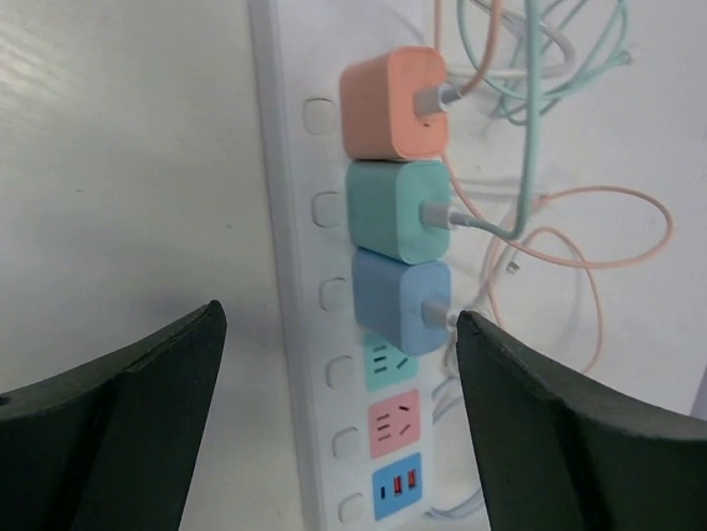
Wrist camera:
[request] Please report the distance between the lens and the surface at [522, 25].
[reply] 321 mm
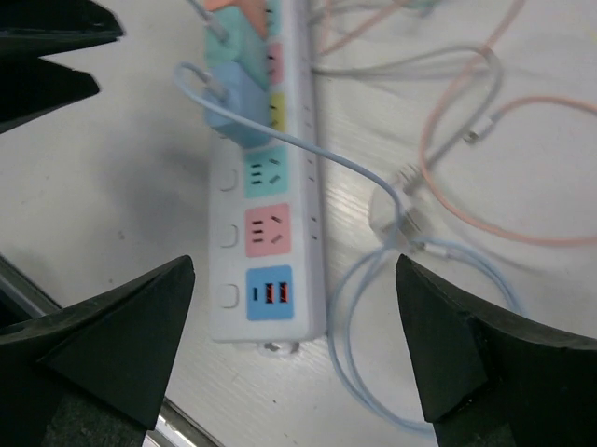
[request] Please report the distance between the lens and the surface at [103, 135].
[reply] 361 mm
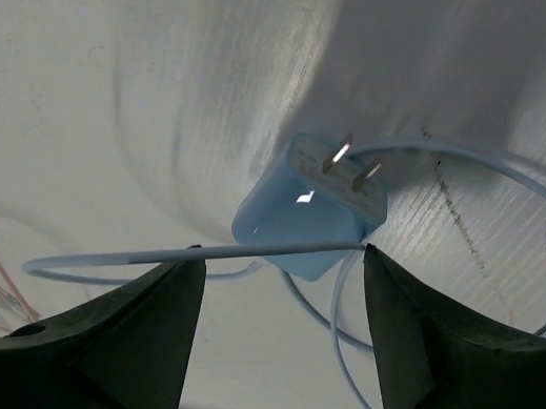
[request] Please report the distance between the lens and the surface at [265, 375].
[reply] 262 mm
